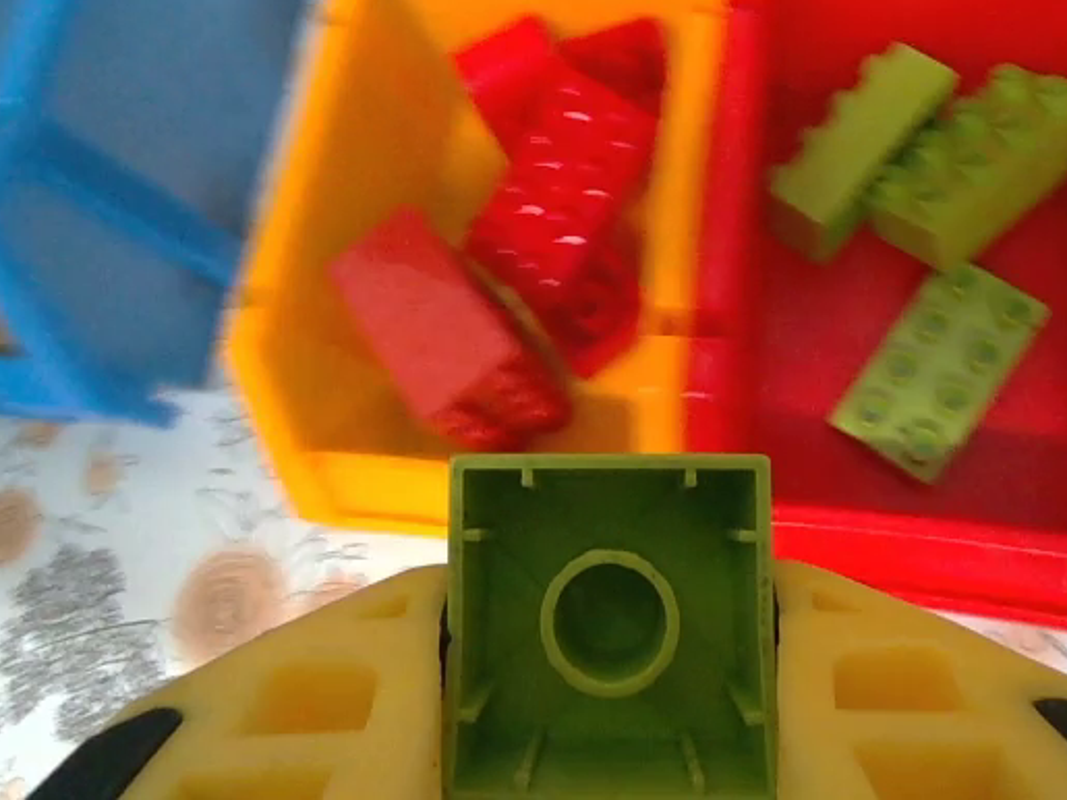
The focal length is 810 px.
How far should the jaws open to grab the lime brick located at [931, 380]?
Close to 3.3 centimetres.
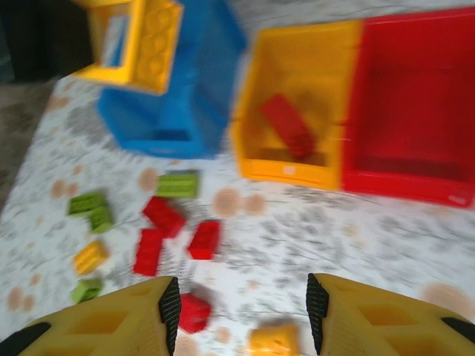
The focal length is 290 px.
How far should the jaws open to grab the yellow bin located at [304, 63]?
Close to 12.0 centimetres.
